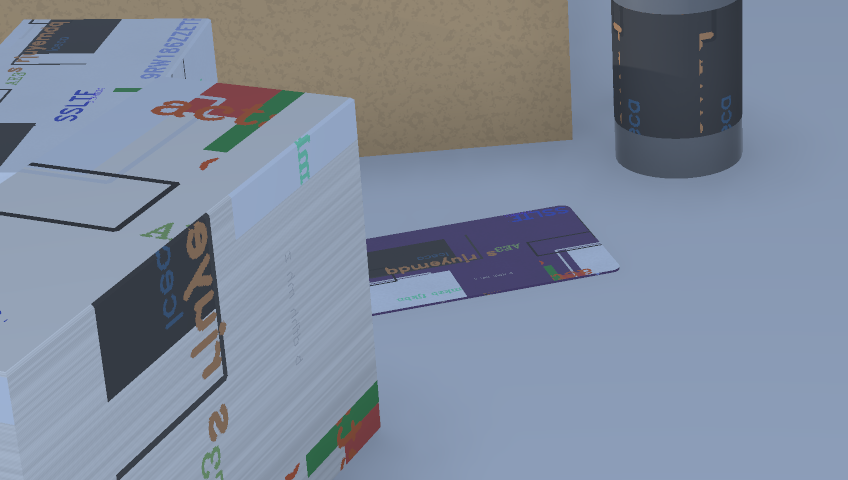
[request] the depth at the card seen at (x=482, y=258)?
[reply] 27.7 in
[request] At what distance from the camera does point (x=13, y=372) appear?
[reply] 17.4 in
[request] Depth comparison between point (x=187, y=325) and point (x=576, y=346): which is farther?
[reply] point (x=576, y=346)
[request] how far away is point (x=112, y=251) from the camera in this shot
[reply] 19.3 in
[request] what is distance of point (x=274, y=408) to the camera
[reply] 21.6 in
